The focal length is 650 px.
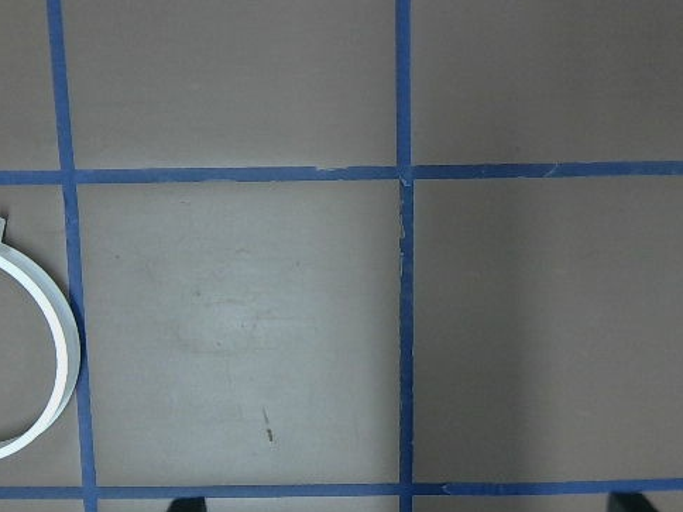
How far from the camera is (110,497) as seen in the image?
0.498 meters

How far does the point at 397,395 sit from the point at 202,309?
0.157m

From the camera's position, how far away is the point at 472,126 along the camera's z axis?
1.509 feet

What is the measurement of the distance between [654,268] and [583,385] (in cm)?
10.0

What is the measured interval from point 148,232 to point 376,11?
22.1 cm

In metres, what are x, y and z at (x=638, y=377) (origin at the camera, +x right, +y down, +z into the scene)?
(0.220, 0.090, 0.480)

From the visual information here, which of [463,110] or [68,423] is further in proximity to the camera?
[68,423]

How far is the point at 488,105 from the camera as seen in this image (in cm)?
45.8

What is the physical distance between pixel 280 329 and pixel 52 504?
0.733 ft

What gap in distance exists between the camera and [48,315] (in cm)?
46.0

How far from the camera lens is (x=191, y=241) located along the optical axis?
47.3 centimetres

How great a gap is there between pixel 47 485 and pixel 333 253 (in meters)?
0.283

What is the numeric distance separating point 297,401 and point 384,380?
6.7 centimetres

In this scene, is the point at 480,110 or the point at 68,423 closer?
the point at 480,110

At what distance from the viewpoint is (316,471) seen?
0.493 m

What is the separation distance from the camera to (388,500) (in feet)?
1.623

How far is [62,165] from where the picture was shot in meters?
0.468

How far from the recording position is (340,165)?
0.465m

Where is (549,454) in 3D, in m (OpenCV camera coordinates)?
(0.157, 0.150, 0.488)

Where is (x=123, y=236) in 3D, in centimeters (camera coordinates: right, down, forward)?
(-15.6, -1.4, 47.3)
